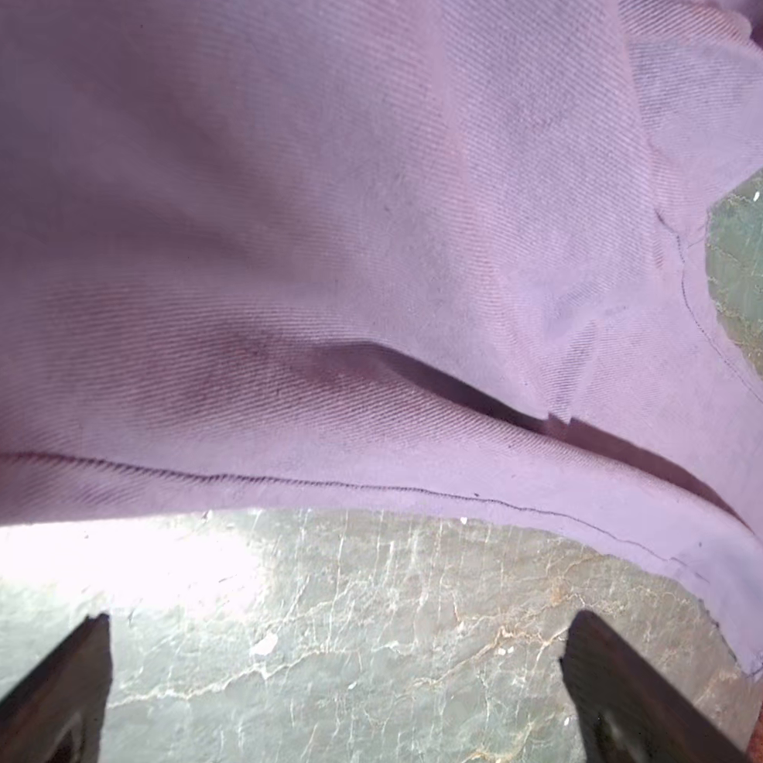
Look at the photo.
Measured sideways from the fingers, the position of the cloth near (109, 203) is 5.6 centimetres to the left.
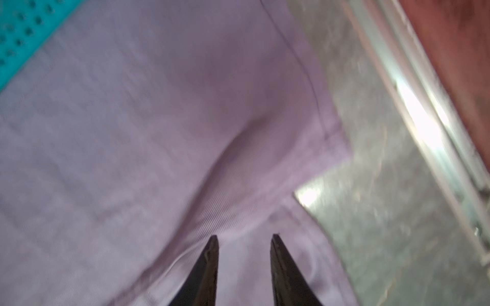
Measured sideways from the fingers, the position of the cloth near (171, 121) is 6.3 centimetres to the left.
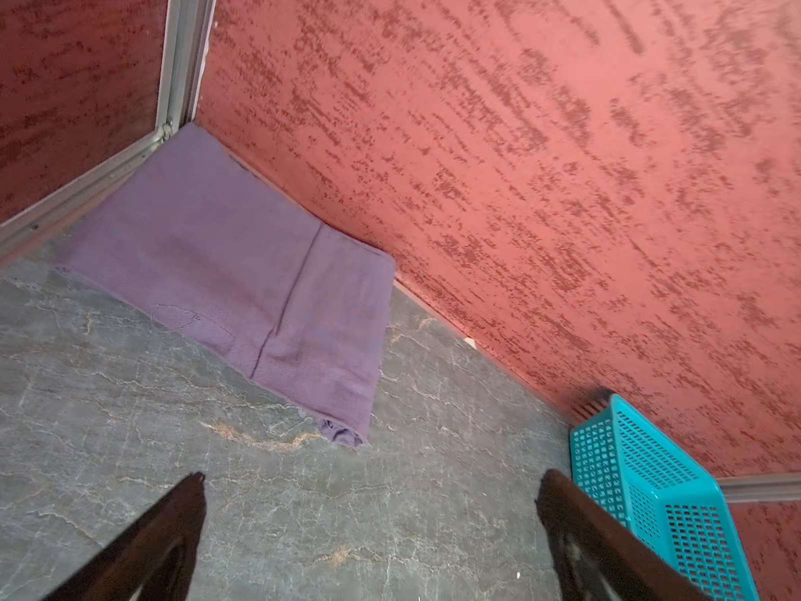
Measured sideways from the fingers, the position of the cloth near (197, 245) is 19.4 centimetres to the left.
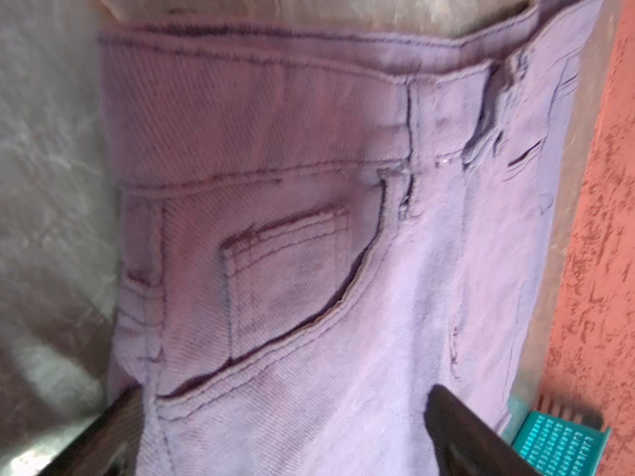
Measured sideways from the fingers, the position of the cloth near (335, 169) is 1.8 centimetres to the right.
